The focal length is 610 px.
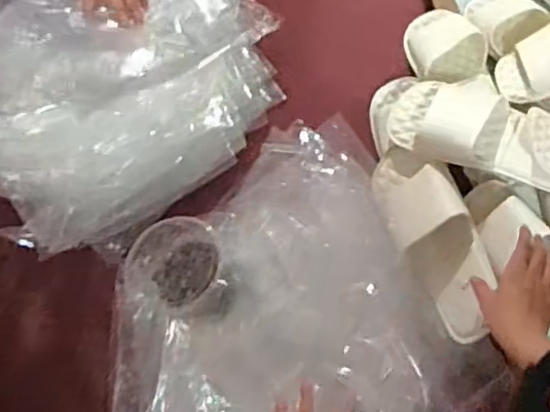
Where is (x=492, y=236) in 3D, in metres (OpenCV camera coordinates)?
(0.266, 0.040, 0.710)

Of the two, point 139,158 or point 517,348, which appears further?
point 139,158

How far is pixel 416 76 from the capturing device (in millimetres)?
825

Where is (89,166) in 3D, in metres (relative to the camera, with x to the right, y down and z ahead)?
(-0.217, -0.053, 0.857)

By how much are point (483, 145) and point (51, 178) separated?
0.538 m

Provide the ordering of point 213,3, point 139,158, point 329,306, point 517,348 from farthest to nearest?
1. point 213,3
2. point 139,158
3. point 329,306
4. point 517,348

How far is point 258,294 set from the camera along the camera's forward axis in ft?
2.623

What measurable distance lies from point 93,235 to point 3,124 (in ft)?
0.576

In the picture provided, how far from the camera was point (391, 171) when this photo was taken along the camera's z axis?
2.583 feet

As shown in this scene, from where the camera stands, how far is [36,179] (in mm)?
867

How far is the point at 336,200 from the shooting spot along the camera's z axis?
0.759 meters

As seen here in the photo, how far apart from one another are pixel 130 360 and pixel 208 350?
0.288 ft

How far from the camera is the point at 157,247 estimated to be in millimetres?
811

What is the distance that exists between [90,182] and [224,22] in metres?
0.291

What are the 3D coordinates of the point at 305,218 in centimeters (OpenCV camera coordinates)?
(4.4, 1.4, 77.7)

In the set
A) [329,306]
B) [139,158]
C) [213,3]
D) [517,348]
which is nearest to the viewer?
[517,348]

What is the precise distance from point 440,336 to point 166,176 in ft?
1.394

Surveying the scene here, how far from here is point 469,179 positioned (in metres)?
0.767

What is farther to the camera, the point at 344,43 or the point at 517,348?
the point at 344,43

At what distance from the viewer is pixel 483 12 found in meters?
0.819

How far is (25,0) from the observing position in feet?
3.236

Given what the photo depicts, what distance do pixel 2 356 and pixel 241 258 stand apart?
0.316m

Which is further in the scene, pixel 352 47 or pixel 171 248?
pixel 352 47
